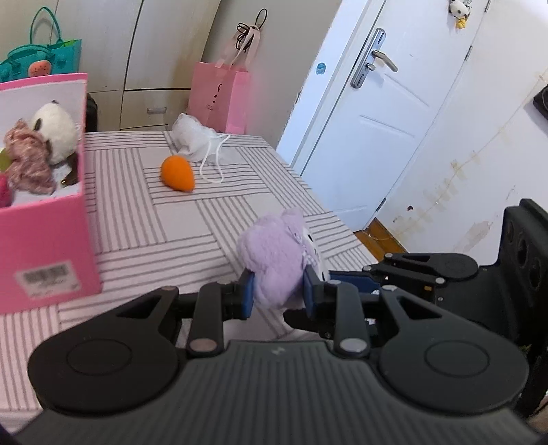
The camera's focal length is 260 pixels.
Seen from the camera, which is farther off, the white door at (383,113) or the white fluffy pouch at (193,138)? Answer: white door
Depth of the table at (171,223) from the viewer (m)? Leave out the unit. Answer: 0.273
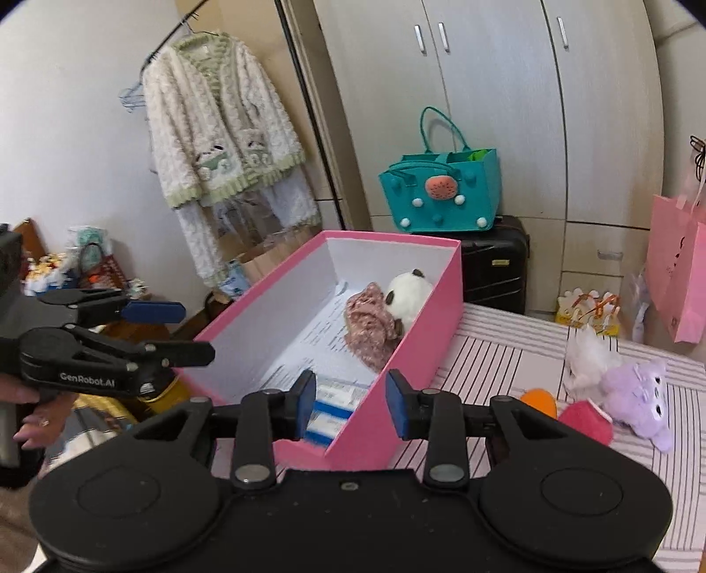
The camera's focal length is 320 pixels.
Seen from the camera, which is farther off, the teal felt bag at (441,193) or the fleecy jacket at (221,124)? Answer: fleecy jacket
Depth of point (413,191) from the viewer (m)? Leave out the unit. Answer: 0.864
